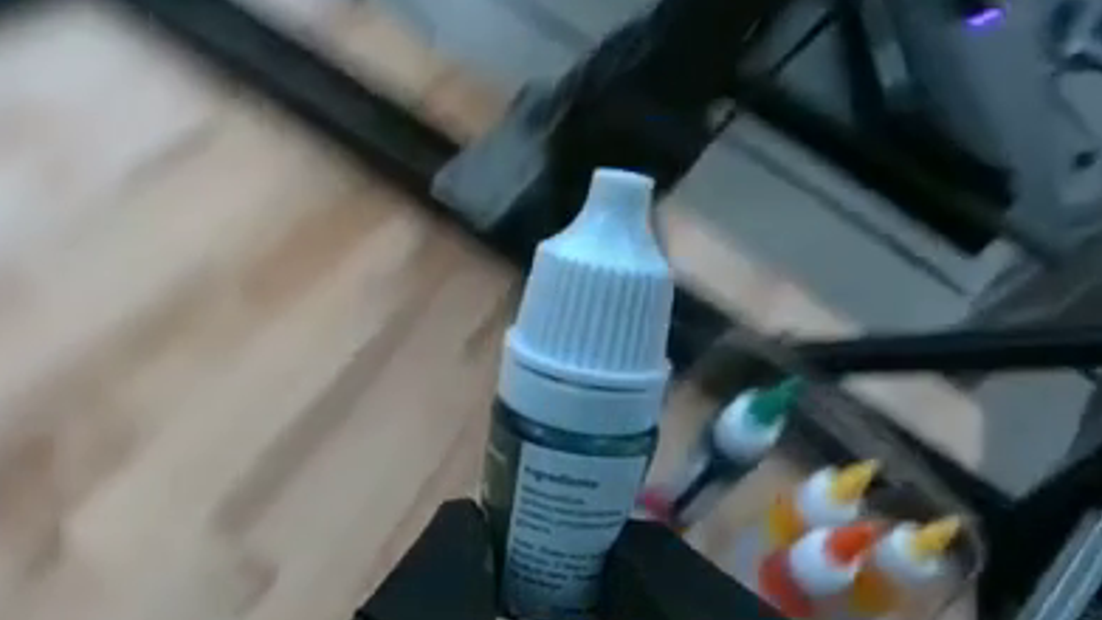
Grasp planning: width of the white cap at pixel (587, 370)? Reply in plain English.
The width of the white cap at pixel (587, 370) is 1.4 centimetres.
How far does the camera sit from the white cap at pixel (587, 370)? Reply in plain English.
In camera coordinates, the white cap at pixel (587, 370) has a depth of 8.8 centimetres.
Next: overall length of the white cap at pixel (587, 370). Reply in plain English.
Physically, the white cap at pixel (587, 370) is about 2.6 centimetres in length.
